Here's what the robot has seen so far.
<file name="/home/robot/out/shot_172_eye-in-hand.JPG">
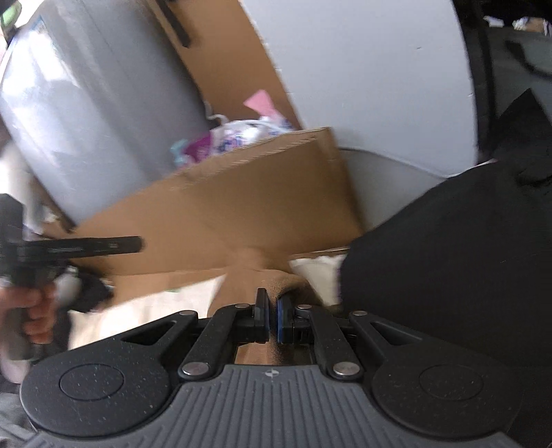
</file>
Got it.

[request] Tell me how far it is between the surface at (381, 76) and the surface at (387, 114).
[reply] 0.053 metres
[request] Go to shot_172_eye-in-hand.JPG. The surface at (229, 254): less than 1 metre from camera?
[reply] yep
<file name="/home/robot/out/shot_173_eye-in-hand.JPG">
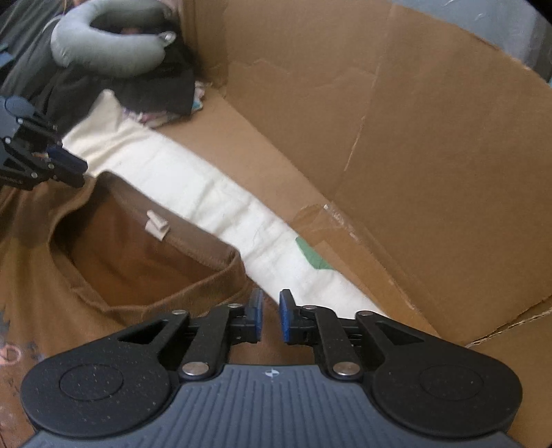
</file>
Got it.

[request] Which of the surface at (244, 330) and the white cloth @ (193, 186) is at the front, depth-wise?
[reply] the surface at (244, 330)
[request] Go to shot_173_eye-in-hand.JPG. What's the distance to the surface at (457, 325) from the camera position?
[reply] 0.177 metres
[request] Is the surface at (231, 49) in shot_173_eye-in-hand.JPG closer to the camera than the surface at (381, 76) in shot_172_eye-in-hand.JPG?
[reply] nope
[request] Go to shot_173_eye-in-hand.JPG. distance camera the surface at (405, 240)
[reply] 0.206 metres
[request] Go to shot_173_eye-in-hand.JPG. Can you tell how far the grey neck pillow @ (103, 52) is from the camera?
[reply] 0.263 metres
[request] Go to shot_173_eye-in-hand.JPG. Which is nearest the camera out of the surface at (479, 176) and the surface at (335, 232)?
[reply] the surface at (479, 176)
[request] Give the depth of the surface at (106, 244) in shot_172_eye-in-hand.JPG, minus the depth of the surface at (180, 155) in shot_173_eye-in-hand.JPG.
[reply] -0.060 metres
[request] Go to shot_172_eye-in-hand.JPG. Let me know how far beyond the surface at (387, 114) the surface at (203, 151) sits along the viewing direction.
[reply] 0.153 metres
